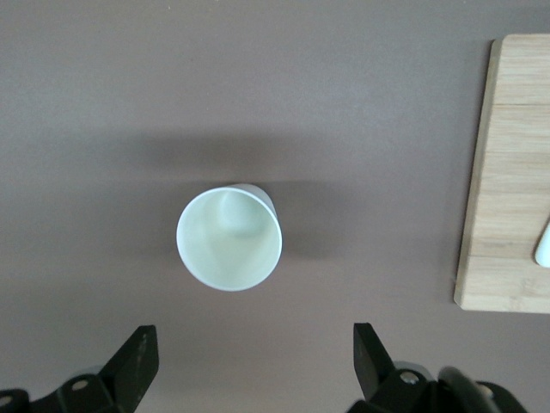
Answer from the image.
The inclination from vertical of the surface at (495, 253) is 89°.
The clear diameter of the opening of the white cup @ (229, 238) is 70 mm.
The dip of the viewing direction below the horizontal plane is 77°.
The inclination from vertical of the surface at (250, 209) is 89°.
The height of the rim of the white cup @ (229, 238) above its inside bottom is 79 mm.
